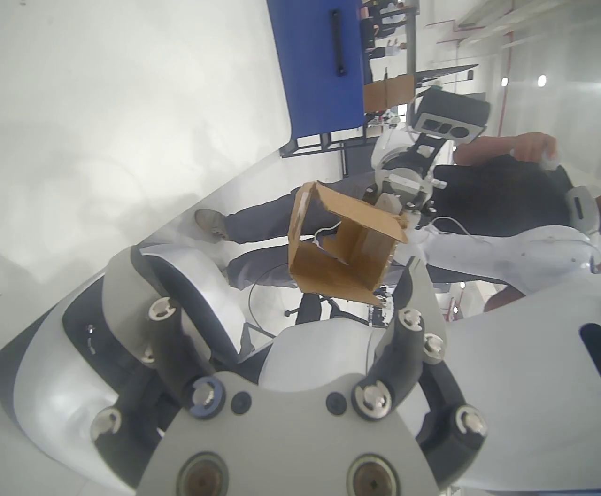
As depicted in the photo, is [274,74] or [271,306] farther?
[271,306]

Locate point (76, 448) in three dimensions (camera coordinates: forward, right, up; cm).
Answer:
(36.8, -40.2, -37.5)

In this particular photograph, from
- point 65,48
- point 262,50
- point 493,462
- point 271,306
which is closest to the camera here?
point 65,48

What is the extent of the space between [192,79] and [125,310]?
330mm

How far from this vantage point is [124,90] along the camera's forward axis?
8.13 inches

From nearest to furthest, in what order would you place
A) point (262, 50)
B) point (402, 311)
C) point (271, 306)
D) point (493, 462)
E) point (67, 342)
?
point (402, 311), point (493, 462), point (67, 342), point (262, 50), point (271, 306)

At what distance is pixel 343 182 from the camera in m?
0.92

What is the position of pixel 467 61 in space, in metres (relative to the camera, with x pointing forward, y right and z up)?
(4.611, 3.946, 4.169)

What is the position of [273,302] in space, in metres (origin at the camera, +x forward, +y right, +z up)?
(1.896, -0.150, -0.461)

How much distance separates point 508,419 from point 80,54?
54.8cm

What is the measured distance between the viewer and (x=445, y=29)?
4407mm

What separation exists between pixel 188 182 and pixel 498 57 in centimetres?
740.3

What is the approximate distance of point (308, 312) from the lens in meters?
1.49

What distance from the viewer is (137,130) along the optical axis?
0.726 feet

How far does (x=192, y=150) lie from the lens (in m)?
0.29

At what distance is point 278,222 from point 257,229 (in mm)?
121

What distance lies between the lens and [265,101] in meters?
0.47

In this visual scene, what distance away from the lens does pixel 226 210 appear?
4.517 ft

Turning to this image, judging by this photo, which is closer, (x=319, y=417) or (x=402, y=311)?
(x=319, y=417)

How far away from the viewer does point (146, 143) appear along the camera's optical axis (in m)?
0.23

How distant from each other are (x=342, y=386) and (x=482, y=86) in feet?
23.92

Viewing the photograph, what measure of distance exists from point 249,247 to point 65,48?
51.97 inches

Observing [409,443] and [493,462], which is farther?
[493,462]
